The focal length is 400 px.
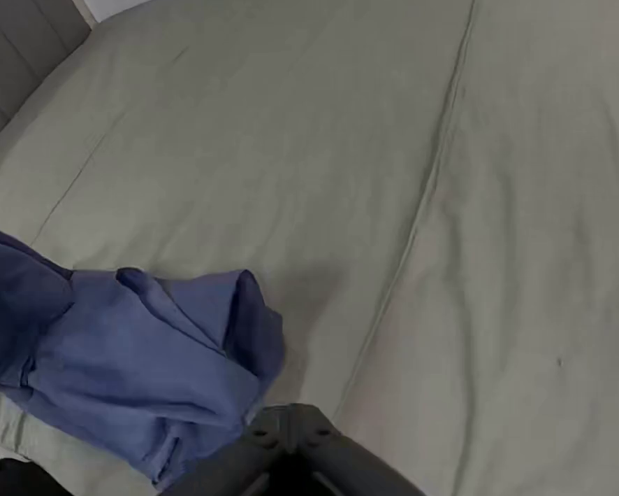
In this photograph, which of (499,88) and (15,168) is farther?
(15,168)

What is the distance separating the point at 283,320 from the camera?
0.975ft

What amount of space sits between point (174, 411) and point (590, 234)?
33.9 centimetres

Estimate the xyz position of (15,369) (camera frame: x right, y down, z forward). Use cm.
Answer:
(-27.4, 11.6, 29.4)

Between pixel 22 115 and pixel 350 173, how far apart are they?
925 mm

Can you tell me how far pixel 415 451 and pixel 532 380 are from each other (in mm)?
89

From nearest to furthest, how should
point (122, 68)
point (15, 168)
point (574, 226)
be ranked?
point (574, 226) → point (15, 168) → point (122, 68)

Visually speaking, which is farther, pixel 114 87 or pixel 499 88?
pixel 114 87

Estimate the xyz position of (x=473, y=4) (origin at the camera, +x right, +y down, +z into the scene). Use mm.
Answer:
(249, -360, 490)

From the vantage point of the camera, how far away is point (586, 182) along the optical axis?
28.9 centimetres

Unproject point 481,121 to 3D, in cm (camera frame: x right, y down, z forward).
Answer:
(17.0, -12.4, 35.7)

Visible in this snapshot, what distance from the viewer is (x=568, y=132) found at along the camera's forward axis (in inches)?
12.68

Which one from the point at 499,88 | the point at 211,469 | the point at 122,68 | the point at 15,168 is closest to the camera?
the point at 211,469

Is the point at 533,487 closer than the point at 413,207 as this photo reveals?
Yes

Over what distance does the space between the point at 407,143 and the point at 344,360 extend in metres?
0.214

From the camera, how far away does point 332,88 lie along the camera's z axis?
446mm

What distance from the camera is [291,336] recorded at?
11.37 inches

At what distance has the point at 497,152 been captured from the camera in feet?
1.086

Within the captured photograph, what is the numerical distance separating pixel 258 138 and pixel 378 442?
32.9 centimetres

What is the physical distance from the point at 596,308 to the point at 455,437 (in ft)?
0.446

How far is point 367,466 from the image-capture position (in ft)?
0.250

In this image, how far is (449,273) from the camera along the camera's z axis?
283 millimetres

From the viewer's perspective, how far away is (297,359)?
277 mm
